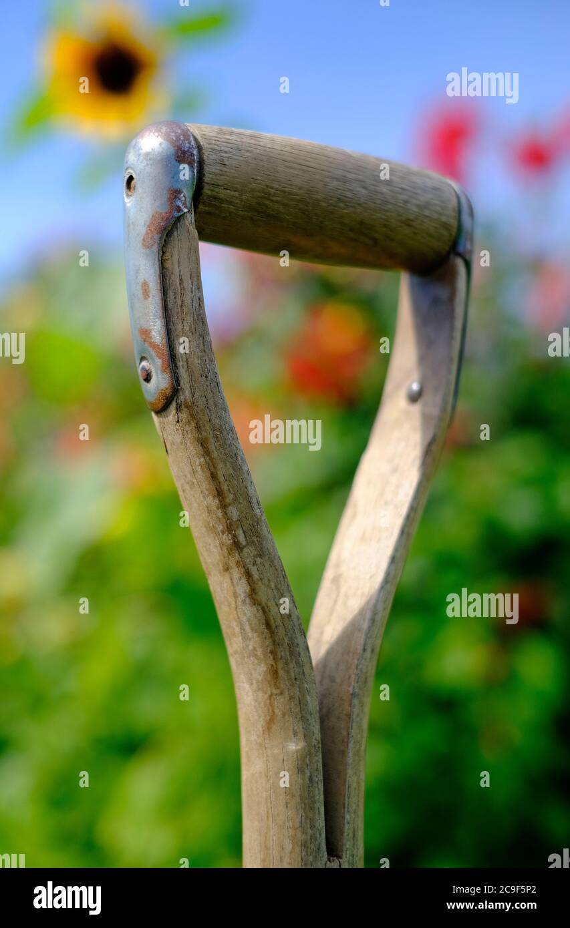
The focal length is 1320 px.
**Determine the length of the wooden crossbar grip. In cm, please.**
9.9 cm

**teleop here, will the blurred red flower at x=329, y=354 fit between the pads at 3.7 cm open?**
no

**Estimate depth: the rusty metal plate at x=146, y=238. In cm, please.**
45.7 cm

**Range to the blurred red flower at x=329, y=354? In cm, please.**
104.9 cm

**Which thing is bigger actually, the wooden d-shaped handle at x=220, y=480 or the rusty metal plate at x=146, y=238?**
the wooden d-shaped handle

